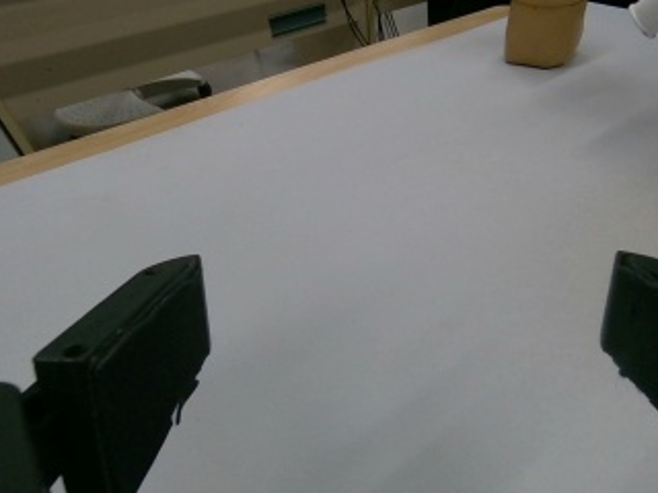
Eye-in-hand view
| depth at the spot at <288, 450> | 0.171 metres. |
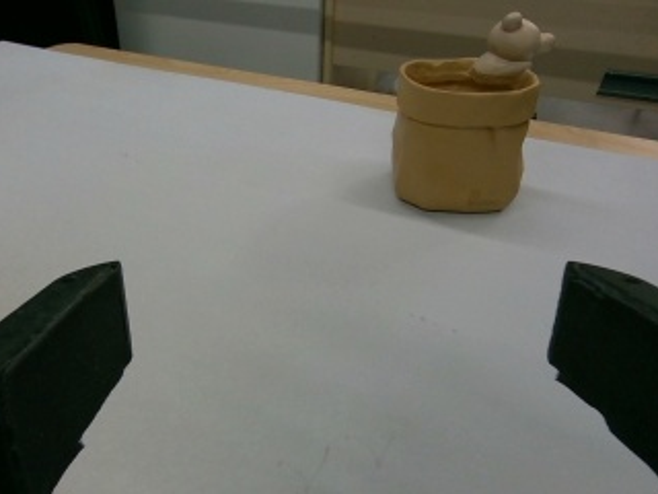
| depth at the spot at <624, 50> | 1.143 metres. |
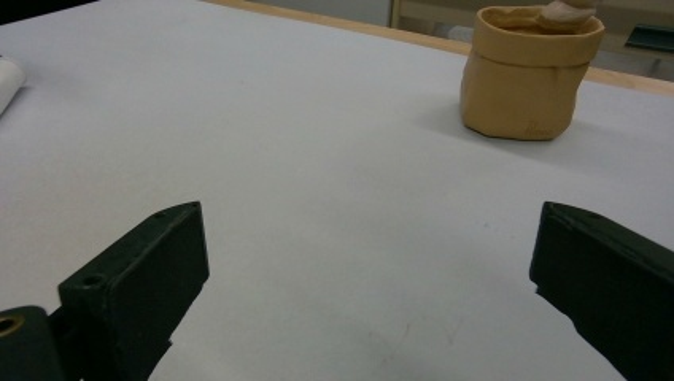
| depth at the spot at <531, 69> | 0.215 metres. |
